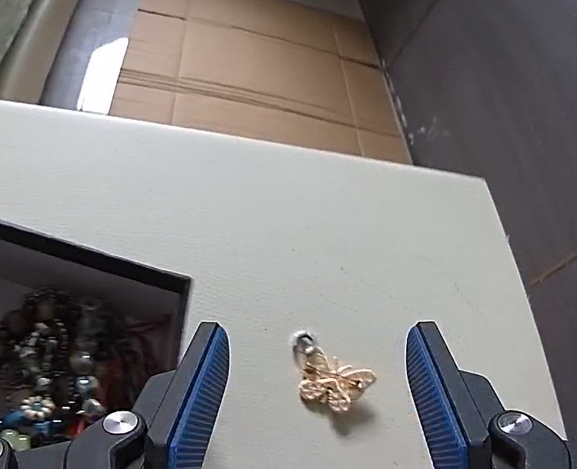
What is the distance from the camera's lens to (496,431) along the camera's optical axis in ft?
0.247

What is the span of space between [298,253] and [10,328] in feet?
0.550

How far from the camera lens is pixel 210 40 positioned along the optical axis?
104.2 cm

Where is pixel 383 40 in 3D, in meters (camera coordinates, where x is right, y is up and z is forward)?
(0.270, 0.559, 1.249)

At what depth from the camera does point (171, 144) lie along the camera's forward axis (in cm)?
28.4

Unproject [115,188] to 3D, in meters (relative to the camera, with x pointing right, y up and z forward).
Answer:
(-0.099, 0.025, 0.253)

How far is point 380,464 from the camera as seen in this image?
228 mm

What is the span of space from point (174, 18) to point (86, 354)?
3.491 feet

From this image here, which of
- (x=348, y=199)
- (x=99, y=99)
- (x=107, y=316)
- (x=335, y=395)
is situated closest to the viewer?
(x=107, y=316)

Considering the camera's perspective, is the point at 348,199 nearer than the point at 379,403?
No

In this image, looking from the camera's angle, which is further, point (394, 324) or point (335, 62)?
point (335, 62)

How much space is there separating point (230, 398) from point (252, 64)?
3.159 feet

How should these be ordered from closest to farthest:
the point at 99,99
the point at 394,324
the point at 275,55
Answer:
the point at 394,324 → the point at 99,99 → the point at 275,55

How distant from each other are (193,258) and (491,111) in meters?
0.778

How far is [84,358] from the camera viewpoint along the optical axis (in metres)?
0.164

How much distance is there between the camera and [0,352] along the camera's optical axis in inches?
6.45

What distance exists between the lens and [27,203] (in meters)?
0.226

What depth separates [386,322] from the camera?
0.905ft

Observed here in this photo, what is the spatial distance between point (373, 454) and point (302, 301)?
3.73 inches

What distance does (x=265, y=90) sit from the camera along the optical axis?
102.1cm

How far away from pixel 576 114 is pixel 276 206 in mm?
618

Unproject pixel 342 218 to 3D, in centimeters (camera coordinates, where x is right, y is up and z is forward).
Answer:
(3.5, 1.0, 30.4)

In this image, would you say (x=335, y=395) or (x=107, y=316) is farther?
(x=335, y=395)
